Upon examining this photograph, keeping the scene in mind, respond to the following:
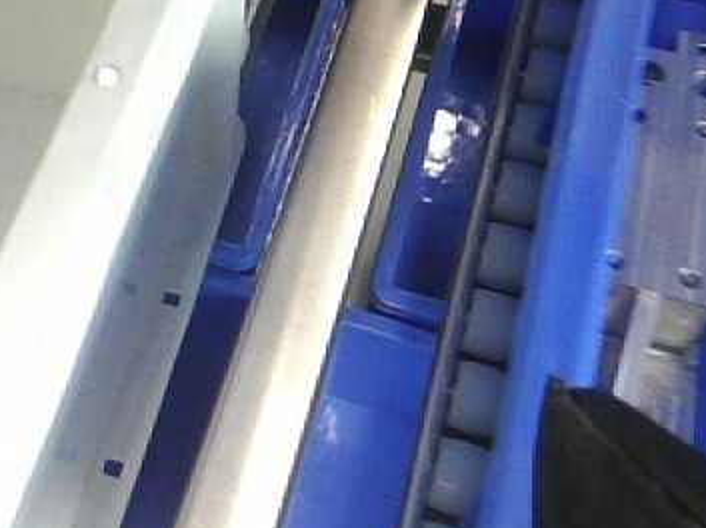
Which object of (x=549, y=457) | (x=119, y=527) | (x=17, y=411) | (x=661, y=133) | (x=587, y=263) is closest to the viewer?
(x=549, y=457)

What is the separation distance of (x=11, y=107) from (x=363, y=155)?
6.55 inches

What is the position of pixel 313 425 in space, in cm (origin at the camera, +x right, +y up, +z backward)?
(-1.7, -6.7, -42.0)

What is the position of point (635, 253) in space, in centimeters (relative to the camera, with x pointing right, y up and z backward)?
(11.4, 0.5, -42.1)

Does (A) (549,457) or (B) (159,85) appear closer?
(A) (549,457)

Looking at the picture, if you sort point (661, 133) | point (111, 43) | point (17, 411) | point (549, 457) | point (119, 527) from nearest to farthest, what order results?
point (549, 457) < point (17, 411) < point (111, 43) < point (119, 527) < point (661, 133)

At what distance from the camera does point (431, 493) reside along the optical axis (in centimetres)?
39.7

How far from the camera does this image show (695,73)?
0.47m

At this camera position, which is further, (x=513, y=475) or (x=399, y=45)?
(x=399, y=45)

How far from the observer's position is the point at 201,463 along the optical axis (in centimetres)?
38.3

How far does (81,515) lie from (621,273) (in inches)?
9.28

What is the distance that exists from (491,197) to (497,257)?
0.03 m

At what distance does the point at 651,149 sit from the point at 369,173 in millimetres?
121

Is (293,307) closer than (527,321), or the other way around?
(527,321)

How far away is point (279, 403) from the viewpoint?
393 mm

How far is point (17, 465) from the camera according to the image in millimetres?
185

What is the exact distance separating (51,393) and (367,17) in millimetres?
331

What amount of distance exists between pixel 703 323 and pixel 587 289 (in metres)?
0.16

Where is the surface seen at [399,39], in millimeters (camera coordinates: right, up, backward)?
(23, 110, -482)

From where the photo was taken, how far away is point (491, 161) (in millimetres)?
464

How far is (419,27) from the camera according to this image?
19.26 inches

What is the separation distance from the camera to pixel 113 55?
9.27 inches

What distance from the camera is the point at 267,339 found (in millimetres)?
404
